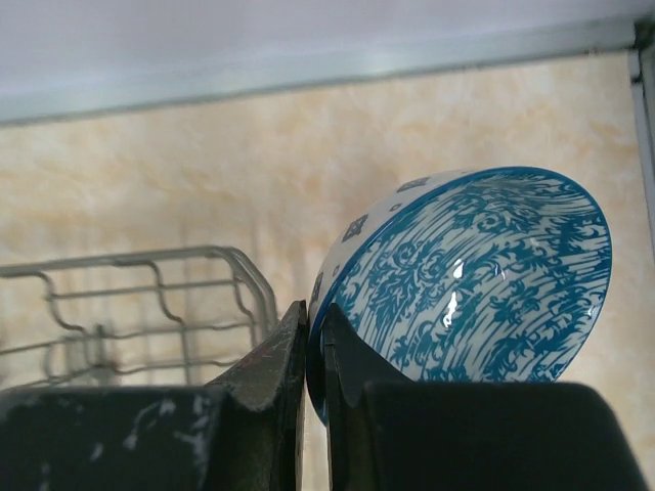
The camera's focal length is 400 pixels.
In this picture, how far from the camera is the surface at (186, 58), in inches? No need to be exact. 13
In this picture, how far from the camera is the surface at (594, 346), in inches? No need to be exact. 13
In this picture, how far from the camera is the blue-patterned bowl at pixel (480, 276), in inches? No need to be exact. 7
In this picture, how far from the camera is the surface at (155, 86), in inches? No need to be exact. 13
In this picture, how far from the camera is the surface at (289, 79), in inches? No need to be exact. 13
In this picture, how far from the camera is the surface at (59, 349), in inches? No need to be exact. 13
